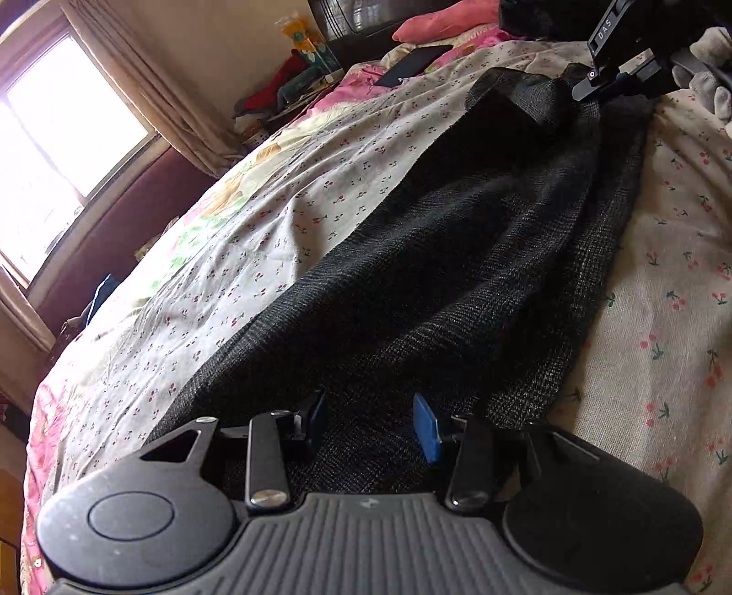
Input: How far is the point at (400,218) away from the cherry-print sheet at pixel (274,192)? (in cm)
Output: 33.7 cm or so.
Input: How far is the cherry-print sheet at pixel (274,192) from where the picture was taken? (in cm)
Output: Approximately 49.1 cm.
Input: I'm trying to tell which is farther from the camera, the point at (310,101) or the point at (561,281).
Output: It's the point at (310,101).
Input: What depth would a depth sensor at the camera report for the black tablet at pixel (411,63)? (in cm)
Output: Roughly 73.8 cm.
